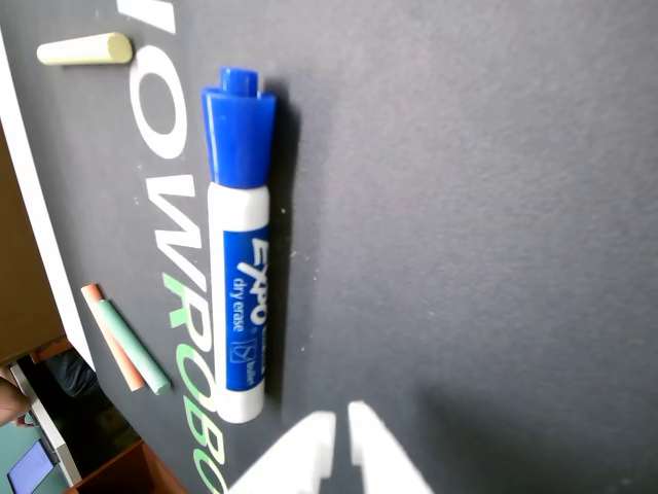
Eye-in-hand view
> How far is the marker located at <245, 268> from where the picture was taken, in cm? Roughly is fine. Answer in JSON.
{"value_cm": 10}
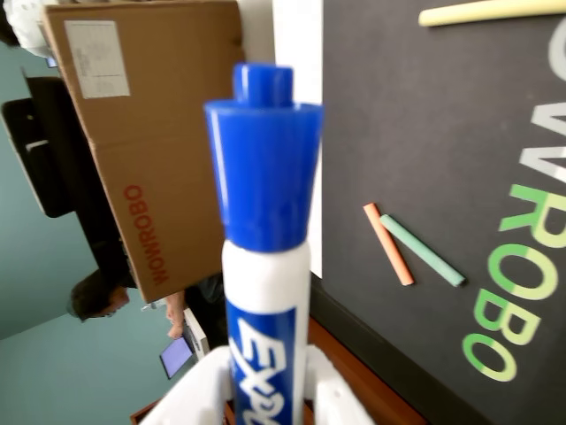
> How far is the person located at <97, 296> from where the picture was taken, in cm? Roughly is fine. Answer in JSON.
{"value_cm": 159}
